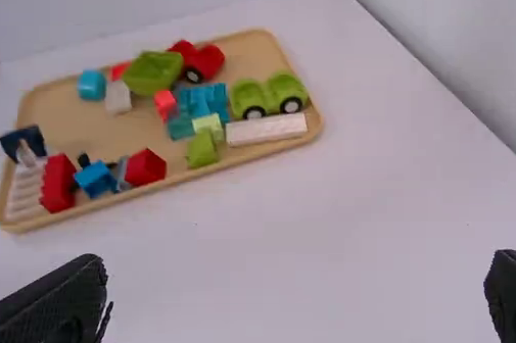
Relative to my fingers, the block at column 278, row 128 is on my left.
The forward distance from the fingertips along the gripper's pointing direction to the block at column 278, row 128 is 36 cm.
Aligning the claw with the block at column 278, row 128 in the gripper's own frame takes 2 cm to the left and 14 cm down.
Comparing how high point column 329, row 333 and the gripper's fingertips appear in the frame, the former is lower.
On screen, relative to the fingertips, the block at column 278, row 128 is higher.
